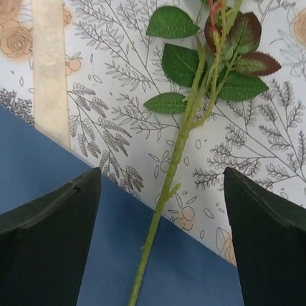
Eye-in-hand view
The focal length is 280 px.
gripper lateral delta to the rose stem @ (177, 150) - right: 0.010 m
camera range to the rose stem @ (177, 150) - 0.196 m
